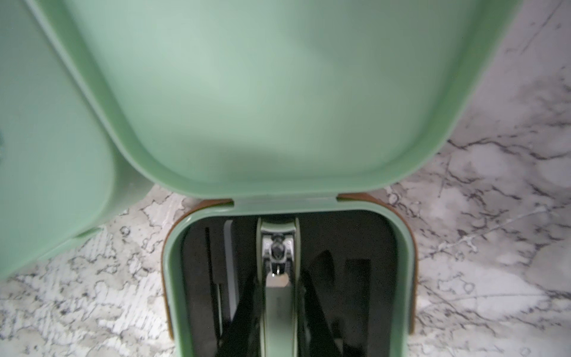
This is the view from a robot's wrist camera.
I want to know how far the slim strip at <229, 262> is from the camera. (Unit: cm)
From the lens, the slim strip at <229, 262> is about 9.6 centimeters away.

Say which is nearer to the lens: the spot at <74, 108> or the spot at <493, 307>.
Of the spot at <74, 108> and the spot at <493, 307>, the lower depth value goes to the spot at <74, 108>.

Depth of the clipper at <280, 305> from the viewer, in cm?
The distance between the camera and the clipper at <280, 305> comes out to 8.7 centimeters.

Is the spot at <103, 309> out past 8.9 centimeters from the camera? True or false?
true

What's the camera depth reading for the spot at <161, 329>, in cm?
From the viewpoint of this photo, the spot at <161, 329> is 11.3 centimeters away.

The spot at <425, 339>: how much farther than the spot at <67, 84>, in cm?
The distance from the camera to the spot at <425, 339> exceeds that to the spot at <67, 84> by 5.0 centimeters.

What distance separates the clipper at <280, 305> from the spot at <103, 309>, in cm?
The 3D distance between the clipper at <280, 305> and the spot at <103, 309> comes to 10.4 centimeters.

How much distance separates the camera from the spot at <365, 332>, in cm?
The camera sees the spot at <365, 332> at a depth of 10.2 centimeters.

